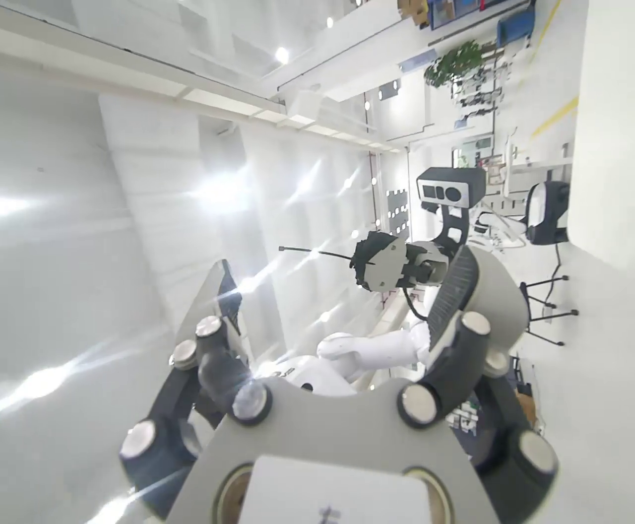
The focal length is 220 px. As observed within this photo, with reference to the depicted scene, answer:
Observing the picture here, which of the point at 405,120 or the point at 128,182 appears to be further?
the point at 405,120

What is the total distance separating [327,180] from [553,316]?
15.971 ft

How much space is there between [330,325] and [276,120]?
15.498 ft

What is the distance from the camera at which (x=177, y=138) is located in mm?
2842

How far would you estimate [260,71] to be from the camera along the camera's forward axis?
12.343 feet

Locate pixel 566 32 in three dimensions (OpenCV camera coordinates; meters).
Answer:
(2.231, -2.065, 2.117)

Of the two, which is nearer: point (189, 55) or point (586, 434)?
point (586, 434)

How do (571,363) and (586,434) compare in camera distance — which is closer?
(586,434)

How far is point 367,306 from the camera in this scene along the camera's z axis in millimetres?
7086

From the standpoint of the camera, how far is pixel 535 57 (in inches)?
124.38

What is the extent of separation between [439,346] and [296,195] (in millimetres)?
4890

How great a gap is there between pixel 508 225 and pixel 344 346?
2669 millimetres

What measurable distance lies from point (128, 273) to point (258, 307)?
83.43 inches

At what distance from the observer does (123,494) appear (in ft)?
8.121

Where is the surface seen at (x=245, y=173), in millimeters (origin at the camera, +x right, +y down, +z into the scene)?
(-1520, -1188, 3681)

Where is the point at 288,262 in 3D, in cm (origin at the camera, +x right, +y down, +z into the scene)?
(-99.2, 36.9, 461.5)

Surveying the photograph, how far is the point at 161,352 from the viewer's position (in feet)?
9.705

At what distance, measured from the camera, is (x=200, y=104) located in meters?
2.750

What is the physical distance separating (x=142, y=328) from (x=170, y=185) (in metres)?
1.821

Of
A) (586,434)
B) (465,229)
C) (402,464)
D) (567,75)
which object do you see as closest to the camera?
(402,464)

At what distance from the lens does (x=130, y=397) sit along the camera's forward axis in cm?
261.4

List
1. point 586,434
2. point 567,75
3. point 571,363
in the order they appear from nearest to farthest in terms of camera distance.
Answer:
1. point 586,434
2. point 571,363
3. point 567,75

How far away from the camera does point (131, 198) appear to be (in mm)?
2469
